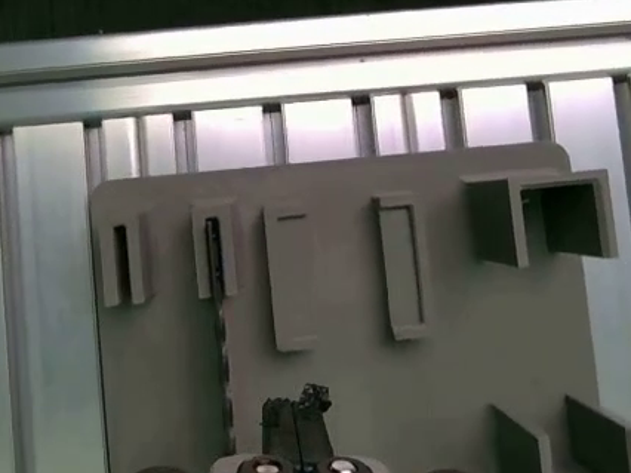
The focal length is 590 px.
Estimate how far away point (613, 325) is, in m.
0.254
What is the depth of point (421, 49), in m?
0.264
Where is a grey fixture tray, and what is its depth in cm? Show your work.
Location: (412, 283)
Edges: (103, 366), (588, 327)
Apparent span = sqrt((588 - 103)^2 + (366 - 327)^2) = 487 px
Actual span ≈ 20.7 cm
Depth = focal length * actual span / apparent span = 590 * 20.7 / 487 = 25.1 cm
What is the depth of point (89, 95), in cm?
25.6
